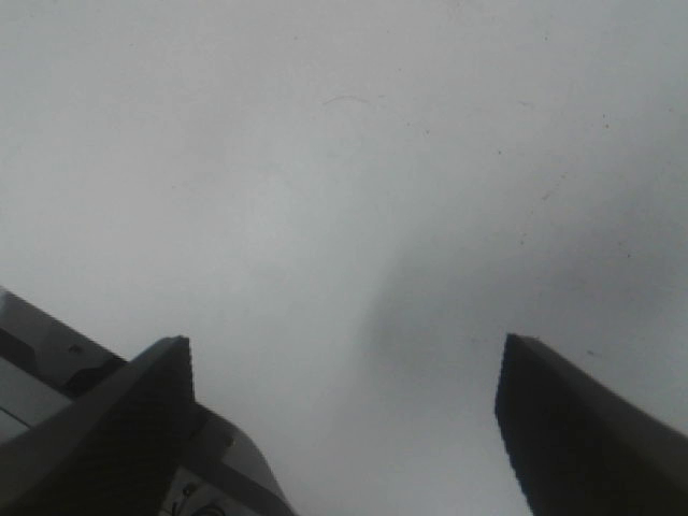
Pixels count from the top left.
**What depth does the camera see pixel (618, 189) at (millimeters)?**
Roughly 236 millimeters from the viewpoint.

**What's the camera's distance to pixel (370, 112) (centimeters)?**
About 24.7 centimeters from the camera.

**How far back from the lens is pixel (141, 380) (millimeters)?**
95 millimeters from the camera.

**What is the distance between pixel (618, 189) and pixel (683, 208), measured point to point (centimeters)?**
Looks like 2.8 centimeters.

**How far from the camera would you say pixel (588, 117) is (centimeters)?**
23.7 centimeters.

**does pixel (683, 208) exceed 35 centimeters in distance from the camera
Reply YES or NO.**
NO

